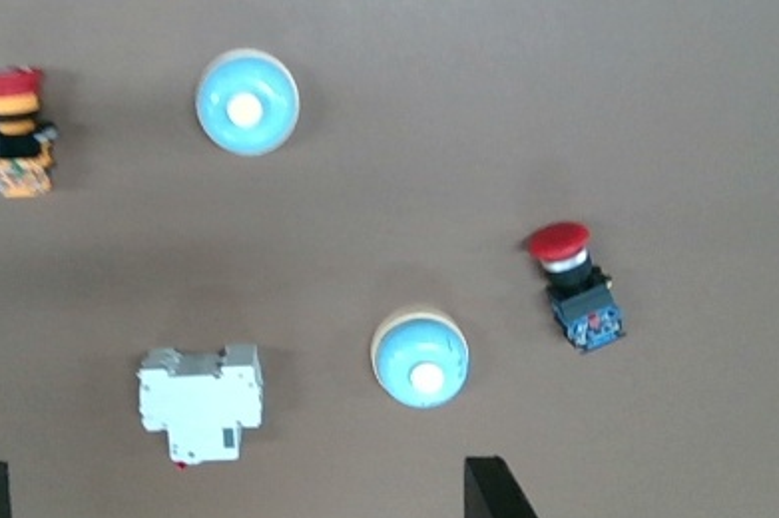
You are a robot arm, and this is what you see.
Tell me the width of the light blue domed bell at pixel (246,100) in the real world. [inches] 2.4 in
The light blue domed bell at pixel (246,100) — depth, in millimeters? 448 mm
